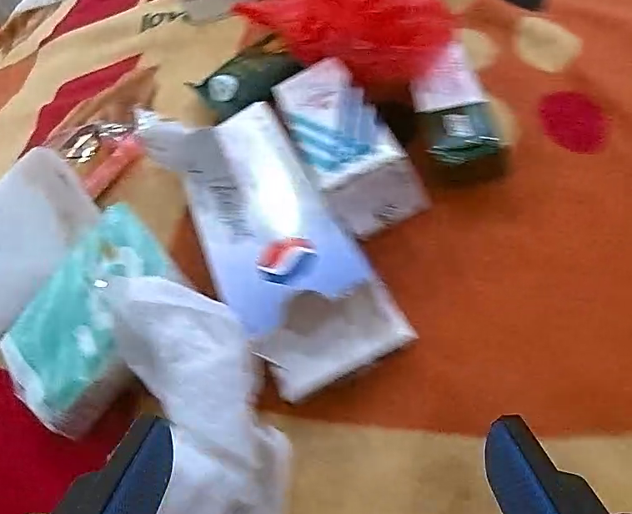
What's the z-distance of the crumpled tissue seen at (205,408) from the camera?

12.8cm.

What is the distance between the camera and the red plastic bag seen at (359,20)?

17.2cm.

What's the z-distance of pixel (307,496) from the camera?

13.6cm.

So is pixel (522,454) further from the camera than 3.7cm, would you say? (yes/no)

Yes.

